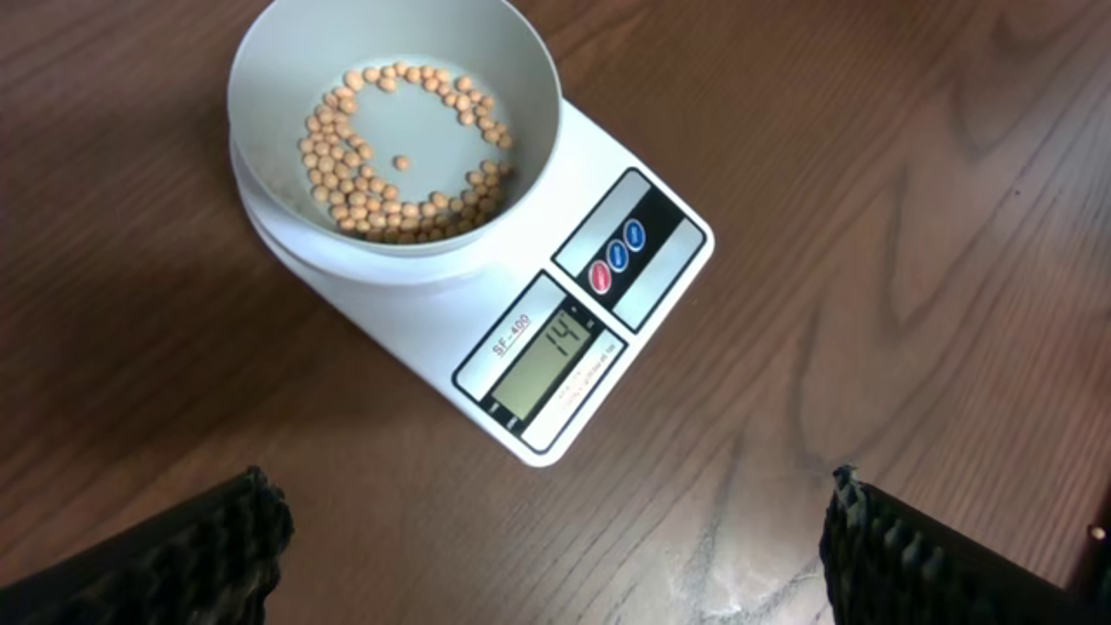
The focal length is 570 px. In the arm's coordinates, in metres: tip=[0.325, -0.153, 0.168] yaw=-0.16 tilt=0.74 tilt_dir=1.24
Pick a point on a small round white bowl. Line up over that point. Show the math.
Small round white bowl: at (512, 63)
Spot straight below the gripper: (499, 485)
Gap right in the picture ≈ -0.006 m, ignoring height (the point only appears right of the landing spot because of the viewpoint)
Gap up in the picture ≈ 0.173 m
Picture right, in the arm's axes = (cos(yaw), sin(yaw)) = (cos(-0.16), sin(-0.16)) = (0.987, -0.159)
Picture up, in the arm's axes = (-sin(yaw), cos(yaw)) = (0.159, 0.987)
Move = gap right × picture right + gap up × picture up = -0.006 × (0.987, -0.159) + 0.173 × (0.159, 0.987) = (0.022, 0.172) m
New position = tip + move = (0.325, -0.153) + (0.022, 0.172) = (0.347, 0.019) m
Distance to move = √(0.022² + 0.172²) = 0.173 m
Lined up already (within 0.02 m)? 0.173 ≥ 0.02, so no
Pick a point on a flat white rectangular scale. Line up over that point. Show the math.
Flat white rectangular scale: at (504, 297)
Spot straight below the gripper: (499, 485)
Gap right in the picture ≈ -0.002 m
Gap up in the picture ≈ 0.084 m
Picture right, in the arm's axes = (cos(yaw), sin(yaw)) = (cos(-0.16), sin(-0.16)) = (0.987, -0.159)
Picture up, in the arm's axes = (-sin(yaw), cos(yaw)) = (0.159, 0.987)
Move = gap right × picture right + gap up × picture up = -0.002 × (0.987, -0.159) + 0.084 × (0.159, 0.987) = (0.011, 0.083) m
New position = tip + move = (0.325, -0.153) + (0.011, 0.083) = (0.336, -0.070) m
Distance to move = √(0.011² + 0.083²) = 0.084 m
Lined up already (within 0.02 m)? 0.084 ≥ 0.02, so no
